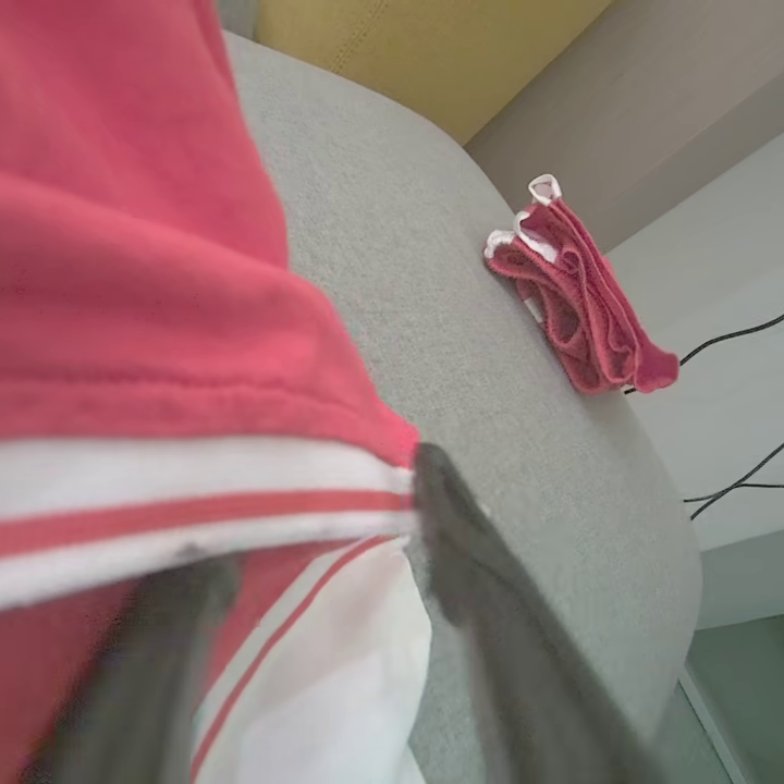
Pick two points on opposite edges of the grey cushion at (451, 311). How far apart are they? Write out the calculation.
Physical size ≈ 46.4 cm
Edge pixels: (272, 51), (685, 650)
Size in the image = √((685 - 272)² + (650 - 51)²) = 728 px
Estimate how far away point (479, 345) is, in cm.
28.6
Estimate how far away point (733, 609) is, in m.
0.65
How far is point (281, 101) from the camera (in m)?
0.28
